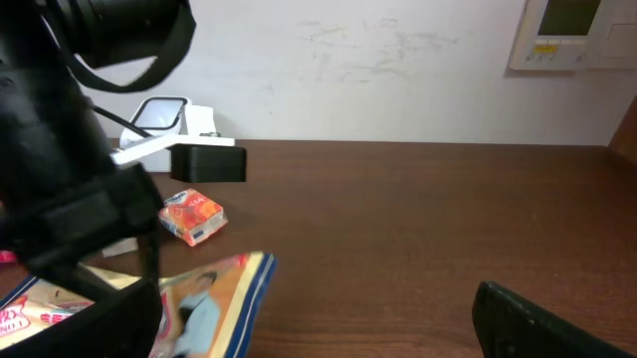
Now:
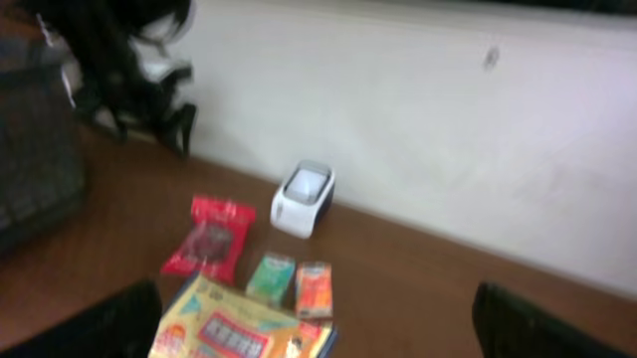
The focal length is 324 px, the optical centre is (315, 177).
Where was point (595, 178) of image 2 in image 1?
[430, 35]
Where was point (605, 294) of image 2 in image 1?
[466, 145]
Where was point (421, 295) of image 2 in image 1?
[314, 184]
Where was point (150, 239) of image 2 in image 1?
out of view
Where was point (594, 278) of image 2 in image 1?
[455, 136]
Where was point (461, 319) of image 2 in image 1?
[357, 190]
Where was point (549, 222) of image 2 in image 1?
[408, 92]
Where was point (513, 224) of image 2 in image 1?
[380, 104]
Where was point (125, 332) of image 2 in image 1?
on the gripper
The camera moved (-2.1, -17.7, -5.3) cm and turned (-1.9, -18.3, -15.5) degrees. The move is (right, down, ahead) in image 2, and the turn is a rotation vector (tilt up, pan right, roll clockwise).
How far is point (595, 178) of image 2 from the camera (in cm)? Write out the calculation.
In image 1: (430, 35)
Lens distortion: small
With the camera's turn undone = (430, 35) rotated by (1.9, 18.3, 15.5) degrees = (616, 50)
Parallax in y = 50 − 178 = -128 px
Pixels from centre = 50 − 177 = -127 px
Depth = (focal length × move down − pixels from centre × move ahead) / parallax = (324 × (-17.7) − (-127) × (-5.3)) / (-128) = (-5734.8 − 673.1) / (-128) = -6407.9 / (-128) = 50.1 cm
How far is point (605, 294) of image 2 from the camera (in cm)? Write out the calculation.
In image 1: (466, 145)
Lens distortion: small
With the camera's turn undone = (466, 145) rotated by (1.9, 18.3, 15.5) degrees = (625, 193)
Parallax in y = 193 − 294 = -101 px
Pixels from centre = 193 − 177 = 16 px
Depth = (focal length × move down − pixels from centre × move ahead) / parallax = (324 × (-17.7) − 16 × (-5.3)) / (-101) = (-5734.8 − (-84.8)) / (-101) = -5650 / (-101) = 55.9 cm
